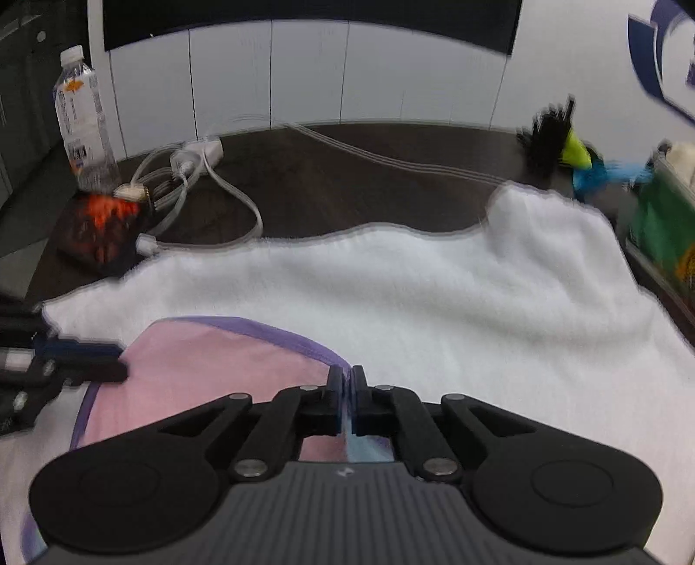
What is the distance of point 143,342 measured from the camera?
0.587 feet

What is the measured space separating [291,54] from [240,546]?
1.75 m

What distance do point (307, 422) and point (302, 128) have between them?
0.47 metres

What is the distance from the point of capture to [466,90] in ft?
5.57

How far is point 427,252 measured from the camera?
0.783 ft

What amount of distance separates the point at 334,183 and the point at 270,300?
0.604 feet

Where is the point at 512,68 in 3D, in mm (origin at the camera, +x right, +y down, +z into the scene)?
(1120, -1550, 1597)

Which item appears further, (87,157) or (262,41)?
(262,41)

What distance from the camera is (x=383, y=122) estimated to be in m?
0.51

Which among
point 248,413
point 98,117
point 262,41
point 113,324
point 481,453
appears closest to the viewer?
point 481,453

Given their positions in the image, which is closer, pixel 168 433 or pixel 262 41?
pixel 168 433

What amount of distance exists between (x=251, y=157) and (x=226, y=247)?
175 mm

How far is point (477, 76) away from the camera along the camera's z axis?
1.63 m

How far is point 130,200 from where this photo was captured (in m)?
0.24

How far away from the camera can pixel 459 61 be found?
1.52 m

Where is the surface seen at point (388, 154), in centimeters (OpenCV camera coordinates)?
(5.5, -19.1, 41.1)

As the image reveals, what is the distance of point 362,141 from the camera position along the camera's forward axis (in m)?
0.44

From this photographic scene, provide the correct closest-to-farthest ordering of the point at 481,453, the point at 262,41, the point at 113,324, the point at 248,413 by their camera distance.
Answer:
the point at 481,453 → the point at 248,413 → the point at 113,324 → the point at 262,41

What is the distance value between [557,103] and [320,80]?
1.73 m

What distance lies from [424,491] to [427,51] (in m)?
2.04

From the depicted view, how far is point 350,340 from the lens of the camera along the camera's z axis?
0.20m

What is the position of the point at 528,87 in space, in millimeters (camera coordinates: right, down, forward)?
(1292, -1489, 1705)
